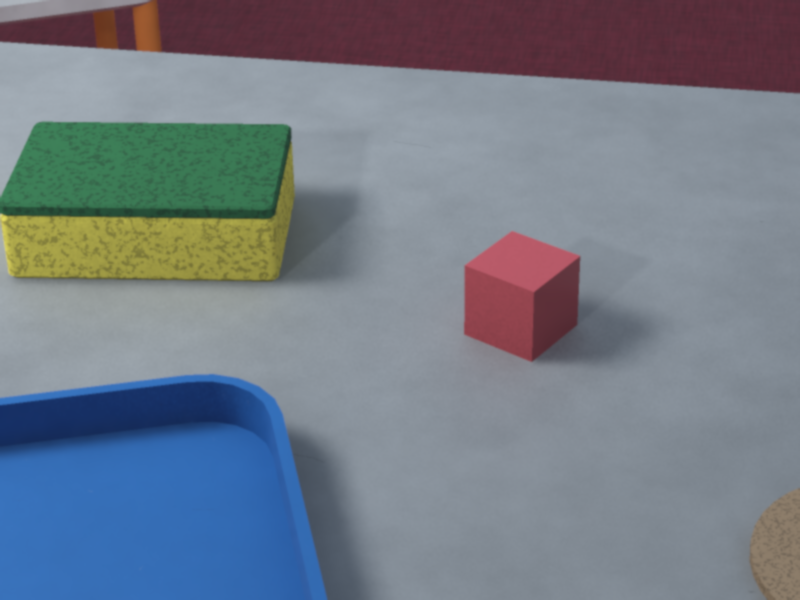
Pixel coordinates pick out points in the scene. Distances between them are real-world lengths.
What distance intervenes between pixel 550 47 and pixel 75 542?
7.910ft

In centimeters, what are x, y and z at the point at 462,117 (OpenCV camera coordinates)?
(3.0, -8.9, 89.8)

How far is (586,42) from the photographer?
2980mm

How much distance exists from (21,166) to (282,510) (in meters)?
0.227

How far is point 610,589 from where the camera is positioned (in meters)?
0.612

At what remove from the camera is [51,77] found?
3.091 feet

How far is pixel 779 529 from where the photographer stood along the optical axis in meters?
0.630

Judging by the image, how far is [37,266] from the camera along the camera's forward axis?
775 millimetres

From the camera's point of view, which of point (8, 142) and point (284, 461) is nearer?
point (284, 461)

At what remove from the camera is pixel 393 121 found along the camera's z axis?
2.940 feet

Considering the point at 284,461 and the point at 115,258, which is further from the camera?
the point at 115,258

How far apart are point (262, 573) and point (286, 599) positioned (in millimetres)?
16

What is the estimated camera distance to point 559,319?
0.730 metres

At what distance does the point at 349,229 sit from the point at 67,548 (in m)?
0.233

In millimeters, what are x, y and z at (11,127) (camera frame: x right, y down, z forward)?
(-188, -84, 897)

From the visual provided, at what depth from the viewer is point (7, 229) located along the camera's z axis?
30.16 inches

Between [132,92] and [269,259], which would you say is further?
[132,92]
